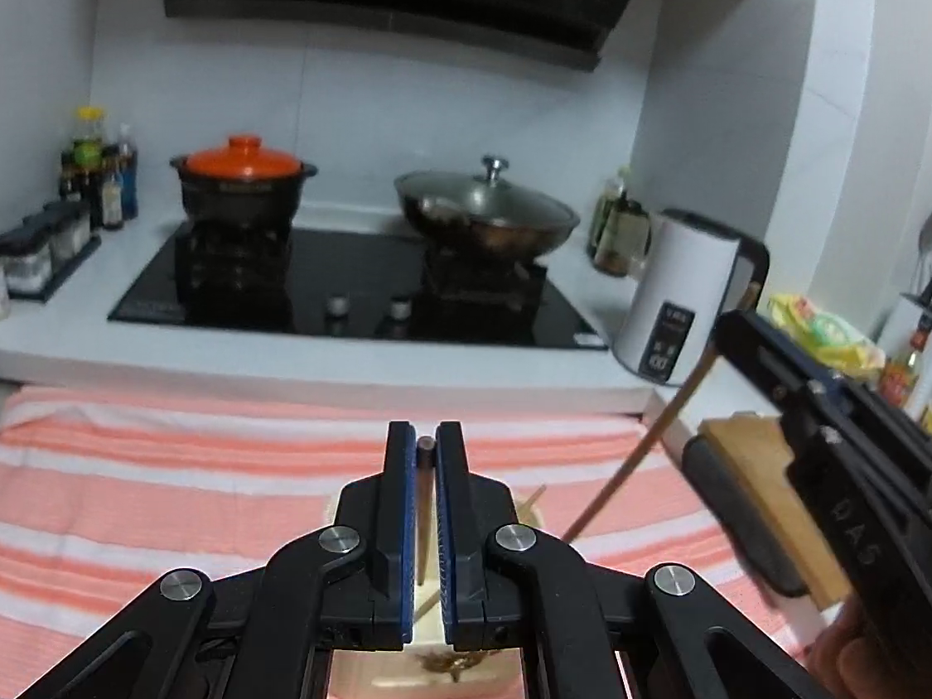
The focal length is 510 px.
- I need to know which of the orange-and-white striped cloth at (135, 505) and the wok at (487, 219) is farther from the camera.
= wok
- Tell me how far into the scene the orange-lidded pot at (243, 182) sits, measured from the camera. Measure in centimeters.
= 71.3
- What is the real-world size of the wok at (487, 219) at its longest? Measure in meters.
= 0.310
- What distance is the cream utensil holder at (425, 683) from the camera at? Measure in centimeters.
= 29.3
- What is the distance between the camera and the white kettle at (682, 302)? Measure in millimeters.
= 653
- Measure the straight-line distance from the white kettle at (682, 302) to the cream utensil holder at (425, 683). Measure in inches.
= 22.9
